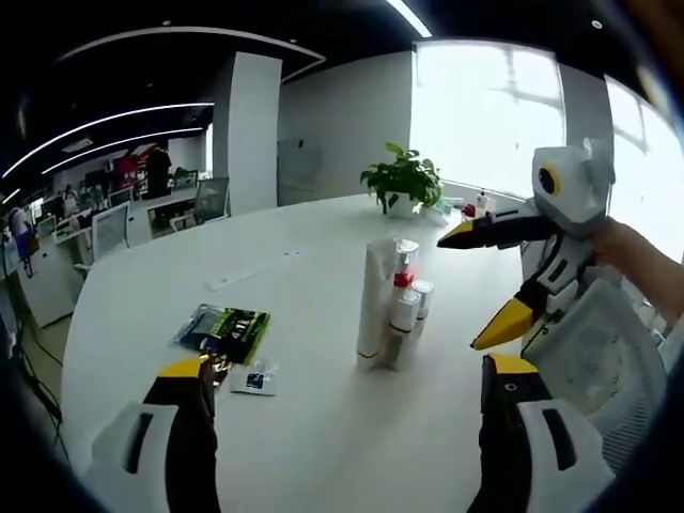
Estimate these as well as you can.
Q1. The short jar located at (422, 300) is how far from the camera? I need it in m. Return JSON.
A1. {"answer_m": 0.263}

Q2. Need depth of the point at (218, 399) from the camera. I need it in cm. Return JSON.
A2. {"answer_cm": 21.3}

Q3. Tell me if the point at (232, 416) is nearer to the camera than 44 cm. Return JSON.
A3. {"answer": true}

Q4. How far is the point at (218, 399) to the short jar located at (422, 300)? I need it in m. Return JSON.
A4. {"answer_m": 0.292}

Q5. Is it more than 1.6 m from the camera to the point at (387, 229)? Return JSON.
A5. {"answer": false}

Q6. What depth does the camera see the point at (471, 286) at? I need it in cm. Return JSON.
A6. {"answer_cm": 49.7}

